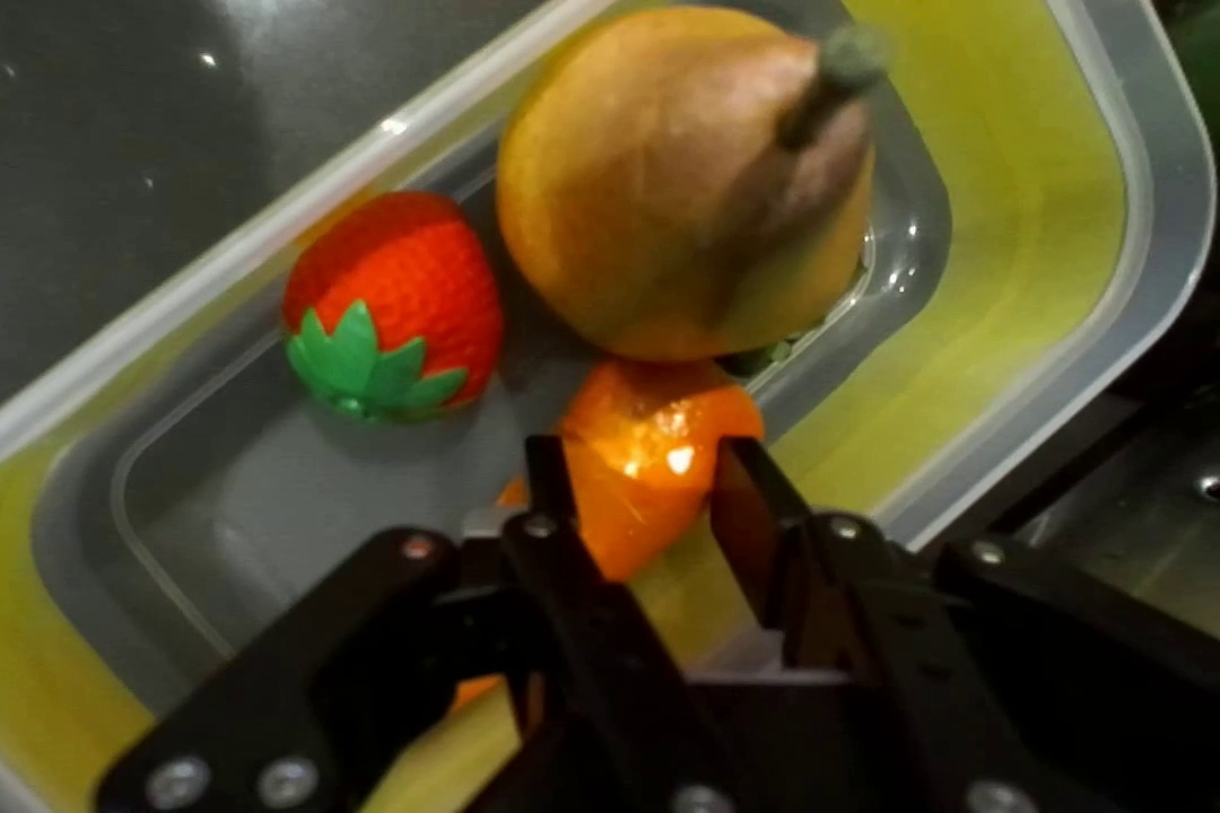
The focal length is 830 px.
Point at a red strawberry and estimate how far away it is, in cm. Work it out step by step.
Pixel: (406, 294)
Endpoints: (368, 201), (412, 419)
Size in pixels = √((412 - 368)² + (419 - 201)²) = 222 px
Real size ≈ 4.3 cm
Depth = focal length × real size / size in pixels = 830 × 4.3 / 222 = 16.1 cm
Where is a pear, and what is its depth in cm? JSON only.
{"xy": [668, 204], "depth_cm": 13.1}
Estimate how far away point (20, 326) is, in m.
0.179
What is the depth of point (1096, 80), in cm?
16.4
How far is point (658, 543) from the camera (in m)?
0.171
